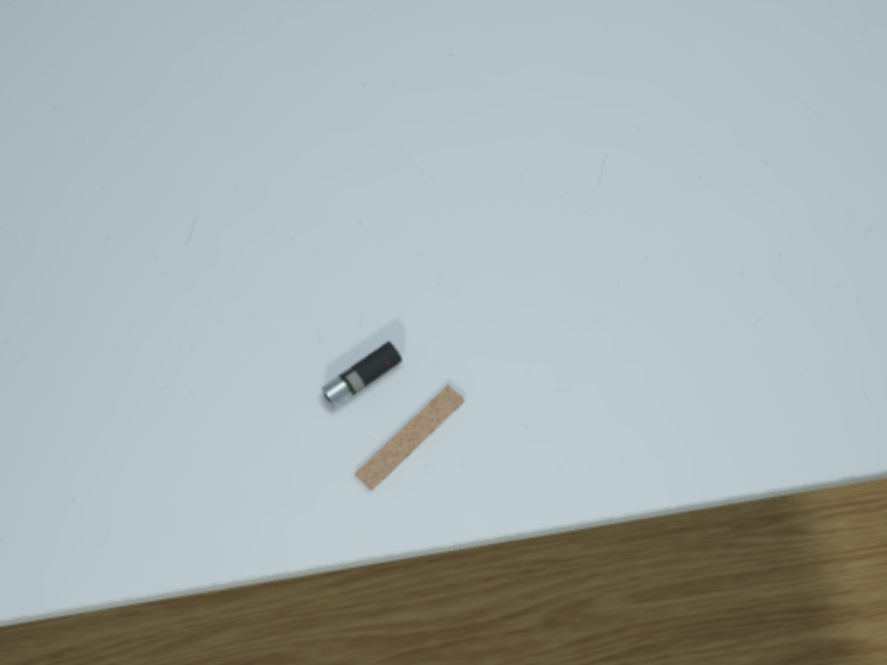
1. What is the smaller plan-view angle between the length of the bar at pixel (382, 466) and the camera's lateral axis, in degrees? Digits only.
45
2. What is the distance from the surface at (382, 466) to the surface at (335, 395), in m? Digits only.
0.070
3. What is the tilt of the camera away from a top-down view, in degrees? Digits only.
22
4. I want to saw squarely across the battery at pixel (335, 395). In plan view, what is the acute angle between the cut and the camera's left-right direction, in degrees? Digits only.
54
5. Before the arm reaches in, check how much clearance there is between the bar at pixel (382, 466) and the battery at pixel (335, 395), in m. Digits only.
0.041
